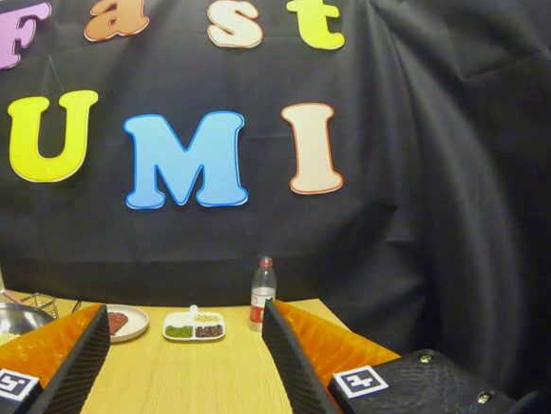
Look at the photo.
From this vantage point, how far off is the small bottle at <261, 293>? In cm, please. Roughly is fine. 74 cm
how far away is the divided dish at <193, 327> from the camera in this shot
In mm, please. 718 mm
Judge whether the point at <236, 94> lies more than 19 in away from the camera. yes
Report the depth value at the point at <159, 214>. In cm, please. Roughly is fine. 84 cm
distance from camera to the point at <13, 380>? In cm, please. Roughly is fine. 5 cm
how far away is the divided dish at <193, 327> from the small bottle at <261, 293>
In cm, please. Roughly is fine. 20 cm
